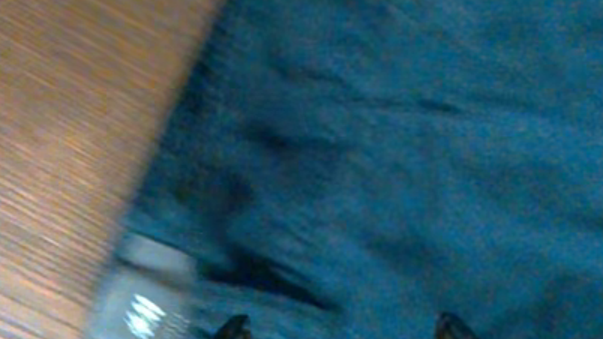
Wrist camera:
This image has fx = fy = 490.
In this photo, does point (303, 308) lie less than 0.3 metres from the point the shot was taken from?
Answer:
yes
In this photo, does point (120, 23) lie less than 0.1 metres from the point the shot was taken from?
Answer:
no
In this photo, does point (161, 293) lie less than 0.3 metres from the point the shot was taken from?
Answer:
yes
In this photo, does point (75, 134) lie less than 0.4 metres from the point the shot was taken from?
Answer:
yes
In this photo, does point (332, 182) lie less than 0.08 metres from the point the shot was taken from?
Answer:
no
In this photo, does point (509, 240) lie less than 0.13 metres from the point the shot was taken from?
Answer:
no
